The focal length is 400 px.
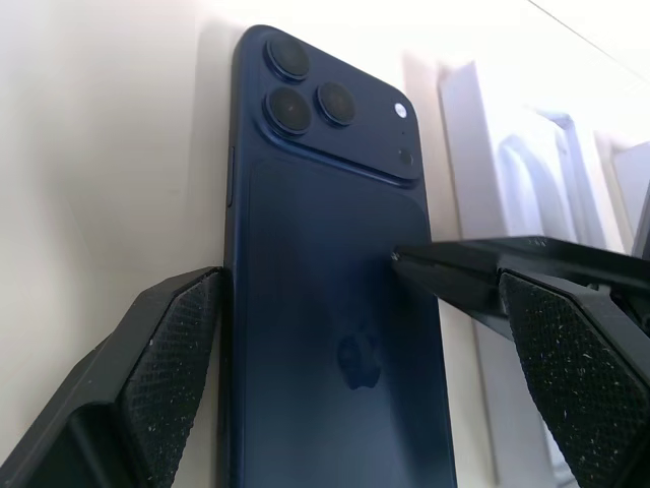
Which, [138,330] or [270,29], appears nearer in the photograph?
[138,330]

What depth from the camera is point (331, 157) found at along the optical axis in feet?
0.408

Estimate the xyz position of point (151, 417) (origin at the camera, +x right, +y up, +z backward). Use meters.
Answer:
(-0.027, -0.027, -0.062)

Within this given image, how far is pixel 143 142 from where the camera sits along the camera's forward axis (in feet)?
0.330

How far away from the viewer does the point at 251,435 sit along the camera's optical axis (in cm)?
8.7

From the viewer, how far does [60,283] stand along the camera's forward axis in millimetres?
83

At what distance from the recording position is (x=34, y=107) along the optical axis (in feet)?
0.291

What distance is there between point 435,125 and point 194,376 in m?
0.157

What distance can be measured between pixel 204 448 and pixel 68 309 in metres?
0.043

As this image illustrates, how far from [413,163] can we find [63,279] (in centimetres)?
12.0

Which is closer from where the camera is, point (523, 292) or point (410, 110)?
point (523, 292)

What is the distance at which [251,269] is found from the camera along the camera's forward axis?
0.320 feet

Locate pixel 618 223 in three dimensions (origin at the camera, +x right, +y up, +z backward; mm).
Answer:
(199, 15, -268)

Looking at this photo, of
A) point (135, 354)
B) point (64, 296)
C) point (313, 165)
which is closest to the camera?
point (135, 354)

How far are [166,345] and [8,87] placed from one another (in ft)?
0.228

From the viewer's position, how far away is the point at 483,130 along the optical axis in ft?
0.581

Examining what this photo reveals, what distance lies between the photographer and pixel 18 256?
8.1 cm
